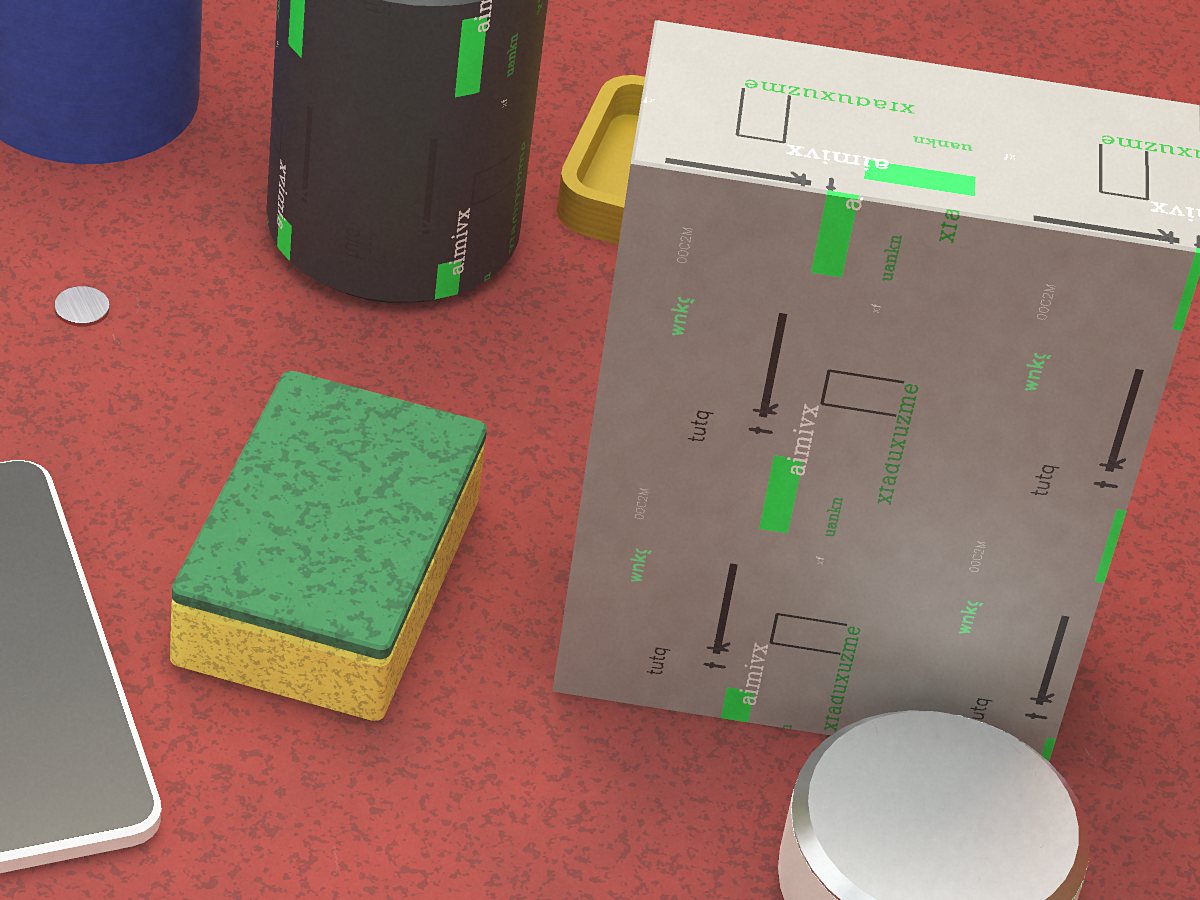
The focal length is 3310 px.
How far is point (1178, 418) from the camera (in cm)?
111.5
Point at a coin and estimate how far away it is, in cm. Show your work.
Pixel: (82, 306)
Opposite edges: (54, 306), (109, 306)
Apparent size = 109 - 54 = 55 px
Actual size ≈ 1.8 cm
Distance from the camera = focal length × actual size / apparent size = 3310 × 1.8 / 55 = 108.3 cm
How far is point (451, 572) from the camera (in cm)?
102.6
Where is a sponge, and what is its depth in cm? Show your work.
Pixel: (328, 545)
Opposite edges: (219, 495), (438, 591)
Apparent size = √((438 - 219)² + (591 - 495)²) = 239 px
Actual size ≈ 7.2 cm
Distance from the camera = focal length × actual size / apparent size = 3310 × 7.2 / 239 = 99.7 cm
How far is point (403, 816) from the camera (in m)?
0.954
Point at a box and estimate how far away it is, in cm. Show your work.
Pixel: (872, 384)
Opposite edges: (602, 355), (1147, 440)
Apparent size = √((1147 - 602)² + (440 - 355)²) = 552 px
Actual size ≈ 15.0 cm
Distance from the camera = focal length × actual size / apparent size = 3310 × 15.0 / 552 = 89.9 cm
